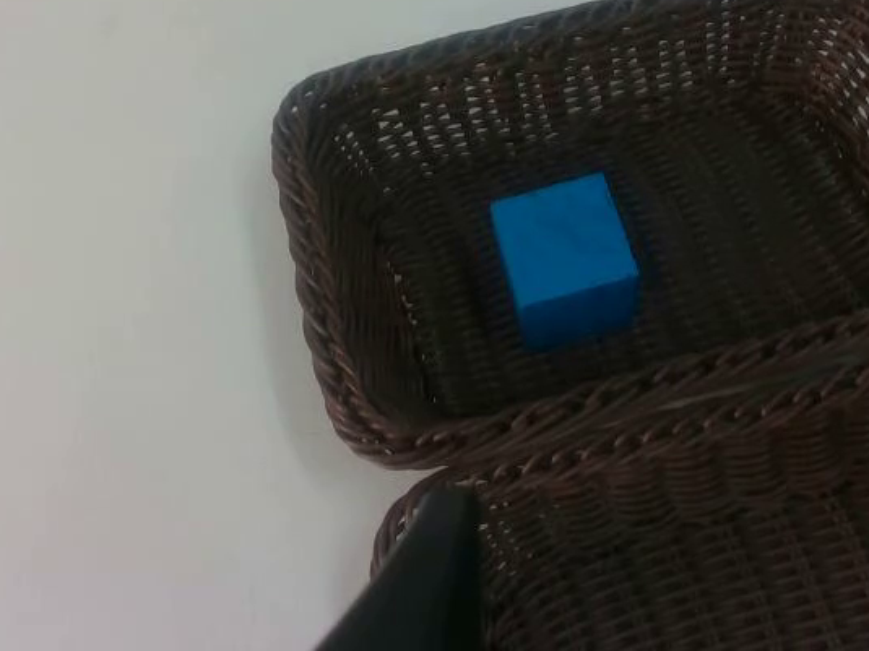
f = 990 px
Set the gripper width for the blue cube: how wide is it? No need to be exact. 0.05 m
